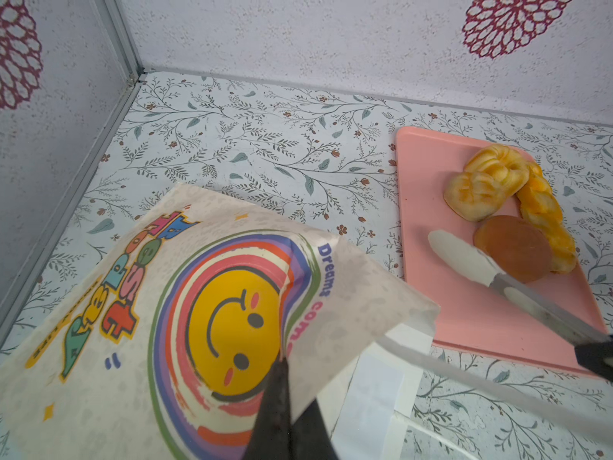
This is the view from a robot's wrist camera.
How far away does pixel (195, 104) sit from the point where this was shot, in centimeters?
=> 48.4
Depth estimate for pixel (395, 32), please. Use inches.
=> 20.3
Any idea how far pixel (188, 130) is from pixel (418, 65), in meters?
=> 0.495
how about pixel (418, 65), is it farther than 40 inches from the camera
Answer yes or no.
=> No.
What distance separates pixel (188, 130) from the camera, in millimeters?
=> 450
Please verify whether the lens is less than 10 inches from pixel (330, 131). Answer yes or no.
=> No.
